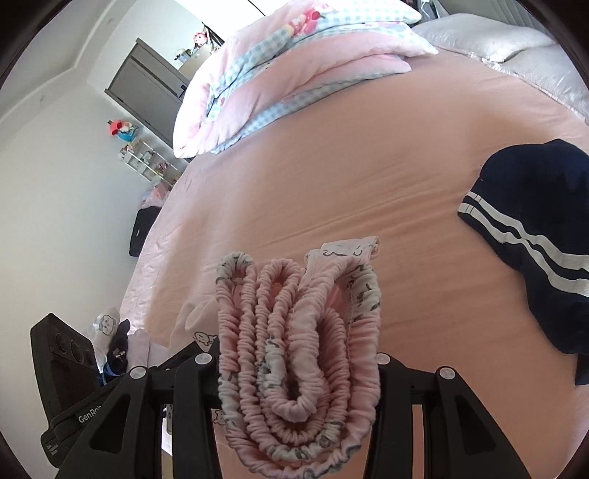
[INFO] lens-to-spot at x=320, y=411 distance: 6.3 cm
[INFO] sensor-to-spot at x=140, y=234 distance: 153.5 cm
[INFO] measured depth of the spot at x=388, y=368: 7.3 cm
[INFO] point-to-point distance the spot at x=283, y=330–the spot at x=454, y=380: 6.8 cm
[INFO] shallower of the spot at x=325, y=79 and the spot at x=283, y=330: the spot at x=283, y=330
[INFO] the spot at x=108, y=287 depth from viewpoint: 132.3 cm
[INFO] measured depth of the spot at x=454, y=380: 6.0 cm
